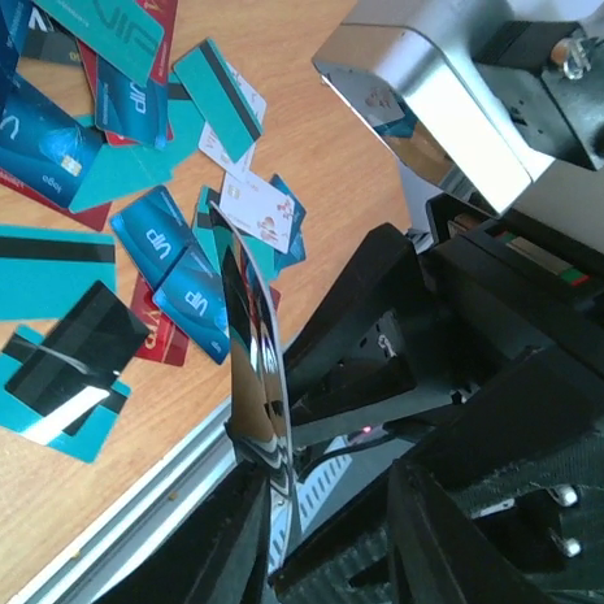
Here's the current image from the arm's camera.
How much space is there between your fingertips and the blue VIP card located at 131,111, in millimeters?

323mm.

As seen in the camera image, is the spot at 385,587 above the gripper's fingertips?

No.

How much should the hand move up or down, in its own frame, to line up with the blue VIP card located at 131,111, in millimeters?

43mm up.

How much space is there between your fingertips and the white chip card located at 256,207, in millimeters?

369mm.

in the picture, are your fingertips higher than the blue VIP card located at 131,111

No.

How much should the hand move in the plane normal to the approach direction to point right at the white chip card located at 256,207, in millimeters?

66mm left; 41mm down.

